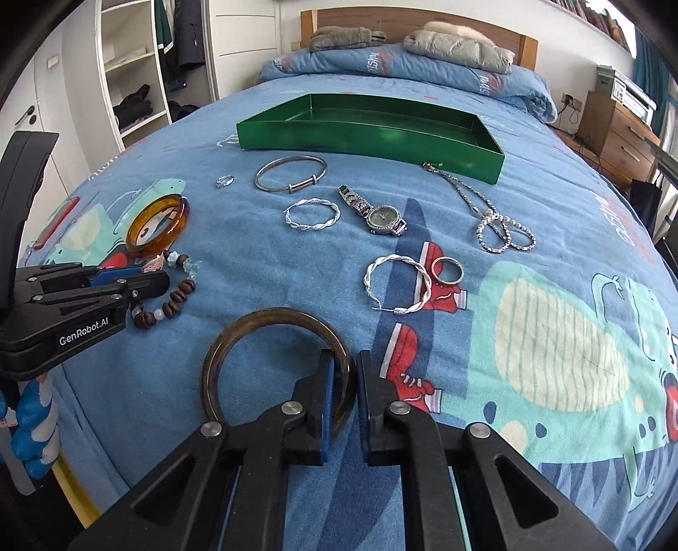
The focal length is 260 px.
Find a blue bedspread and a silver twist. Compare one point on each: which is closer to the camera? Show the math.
Blue bedspread: pixel (549, 345), depth ~ 11.9 cm
Silver twist: pixel (304, 201), depth ~ 19.4 cm
Depths: 11.9 < 19.4
Closer: blue bedspread
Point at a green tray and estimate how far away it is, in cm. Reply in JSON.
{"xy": [408, 131], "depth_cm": 20.9}
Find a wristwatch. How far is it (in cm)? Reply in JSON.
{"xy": [384, 218], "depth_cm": 17.3}
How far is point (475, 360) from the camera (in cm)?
11.8
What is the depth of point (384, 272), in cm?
15.1
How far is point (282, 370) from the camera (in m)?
0.118
